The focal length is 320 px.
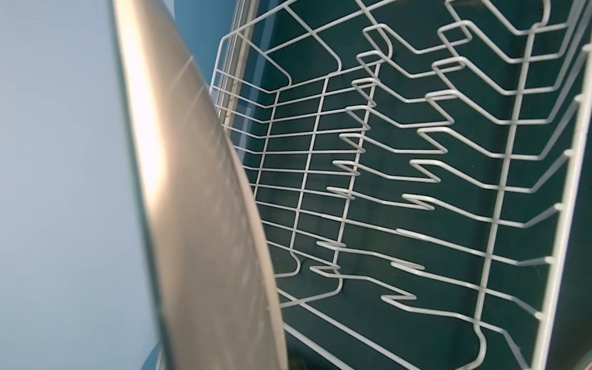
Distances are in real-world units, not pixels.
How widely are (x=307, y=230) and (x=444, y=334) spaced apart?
18.6cm

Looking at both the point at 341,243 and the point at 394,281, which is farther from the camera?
the point at 341,243

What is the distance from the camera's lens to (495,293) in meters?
0.263

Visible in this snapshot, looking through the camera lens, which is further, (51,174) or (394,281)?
(51,174)

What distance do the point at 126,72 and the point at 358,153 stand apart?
1.120ft

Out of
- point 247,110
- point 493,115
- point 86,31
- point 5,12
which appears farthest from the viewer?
point 247,110

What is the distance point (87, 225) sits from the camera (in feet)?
1.431

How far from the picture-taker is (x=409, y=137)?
1.136 ft

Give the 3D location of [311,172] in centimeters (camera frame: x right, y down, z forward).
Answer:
(1.9, -1.4, 43.8)

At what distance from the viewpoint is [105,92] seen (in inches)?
17.34

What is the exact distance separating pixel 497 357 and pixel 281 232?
27.3cm

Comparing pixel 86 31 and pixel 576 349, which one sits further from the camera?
pixel 86 31

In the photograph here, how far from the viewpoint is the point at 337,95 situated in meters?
0.443

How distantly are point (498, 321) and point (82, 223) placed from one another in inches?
19.51

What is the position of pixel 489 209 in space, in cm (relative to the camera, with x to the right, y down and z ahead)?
(16.1, 2.0, 28.4)

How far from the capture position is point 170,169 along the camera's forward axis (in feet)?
0.199

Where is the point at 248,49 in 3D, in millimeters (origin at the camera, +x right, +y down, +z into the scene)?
(-82, -209, 535)

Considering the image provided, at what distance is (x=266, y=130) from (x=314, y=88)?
10.6 centimetres

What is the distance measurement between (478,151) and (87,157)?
475mm

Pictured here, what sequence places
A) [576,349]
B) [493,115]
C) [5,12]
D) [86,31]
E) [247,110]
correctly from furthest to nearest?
1. [247,110]
2. [86,31]
3. [5,12]
4. [493,115]
5. [576,349]

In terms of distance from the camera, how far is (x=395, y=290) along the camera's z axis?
1.044ft

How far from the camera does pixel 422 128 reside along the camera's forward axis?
0.338 m

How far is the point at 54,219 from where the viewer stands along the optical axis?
1.340ft
